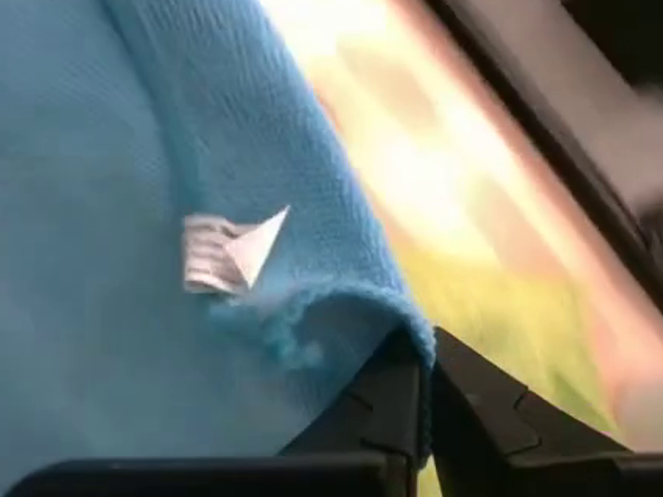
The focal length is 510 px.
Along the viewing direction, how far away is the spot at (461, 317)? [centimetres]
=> 25.1
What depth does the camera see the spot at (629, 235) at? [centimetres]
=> 32.1
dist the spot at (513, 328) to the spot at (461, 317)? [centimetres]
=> 3.4
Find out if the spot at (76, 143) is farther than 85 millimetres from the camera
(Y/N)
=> Y.
